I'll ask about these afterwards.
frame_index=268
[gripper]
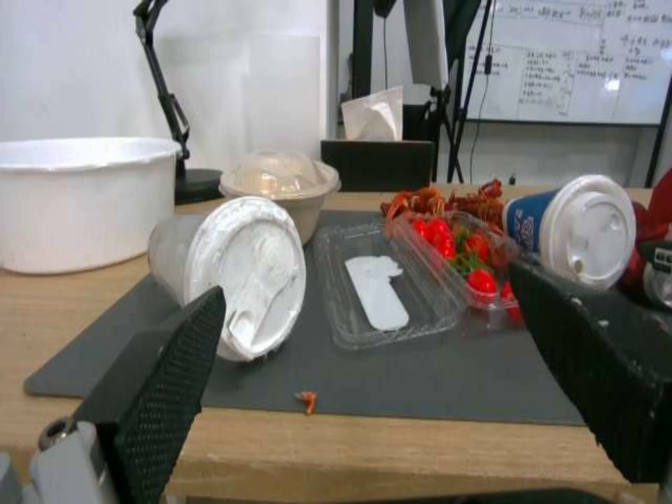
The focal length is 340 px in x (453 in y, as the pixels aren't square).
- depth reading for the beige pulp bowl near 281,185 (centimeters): 37.7
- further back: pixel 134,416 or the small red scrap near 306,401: small red scrap near 306,401
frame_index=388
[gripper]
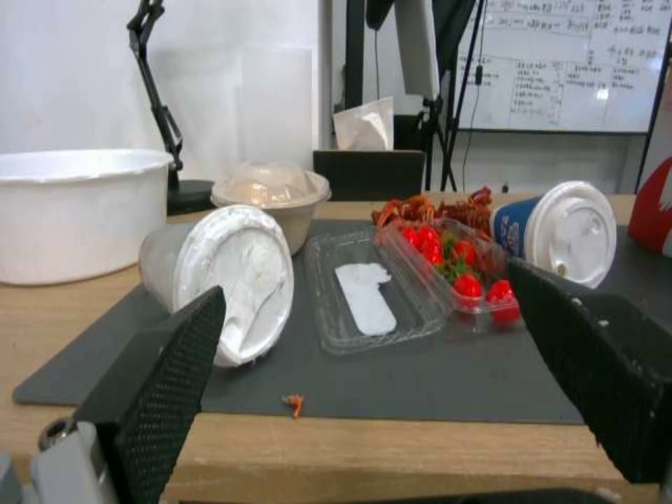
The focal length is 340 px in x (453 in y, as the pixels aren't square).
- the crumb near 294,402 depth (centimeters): 21.0
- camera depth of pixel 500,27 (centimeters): 228.1
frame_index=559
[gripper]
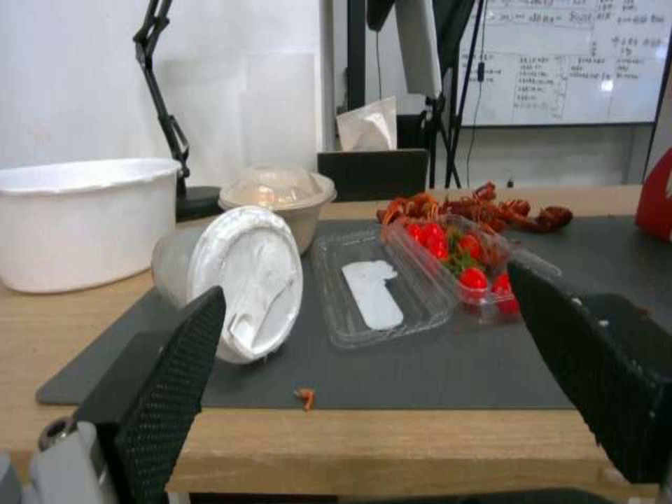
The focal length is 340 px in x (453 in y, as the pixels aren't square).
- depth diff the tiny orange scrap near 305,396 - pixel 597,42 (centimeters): -208.7
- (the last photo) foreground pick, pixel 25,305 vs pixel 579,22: pixel 25,305
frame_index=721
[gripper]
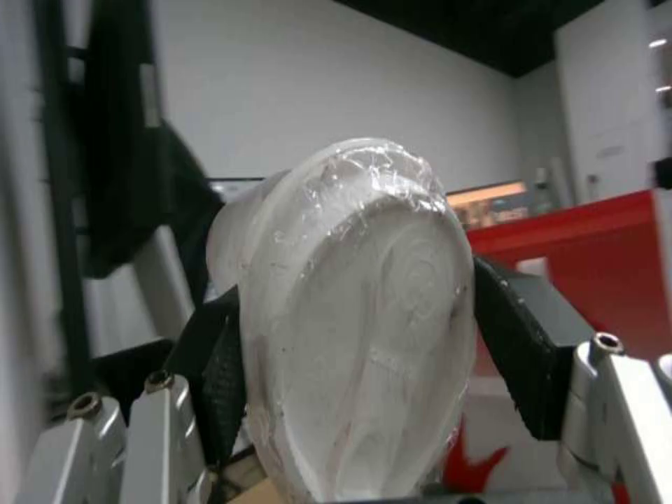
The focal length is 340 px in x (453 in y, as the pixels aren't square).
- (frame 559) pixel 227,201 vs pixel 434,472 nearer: pixel 434,472
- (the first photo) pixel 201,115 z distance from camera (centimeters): 77.0
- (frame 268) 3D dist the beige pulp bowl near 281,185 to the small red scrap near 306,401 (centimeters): 21.4
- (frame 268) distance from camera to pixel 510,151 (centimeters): 270.3
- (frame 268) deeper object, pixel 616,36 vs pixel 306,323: pixel 616,36
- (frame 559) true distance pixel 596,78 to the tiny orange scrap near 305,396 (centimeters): 301.8
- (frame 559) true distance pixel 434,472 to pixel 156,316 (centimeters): 26.9
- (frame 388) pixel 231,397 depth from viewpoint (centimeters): 21.8
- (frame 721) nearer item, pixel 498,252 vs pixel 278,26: pixel 498,252
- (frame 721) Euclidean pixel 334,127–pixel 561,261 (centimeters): 317.4
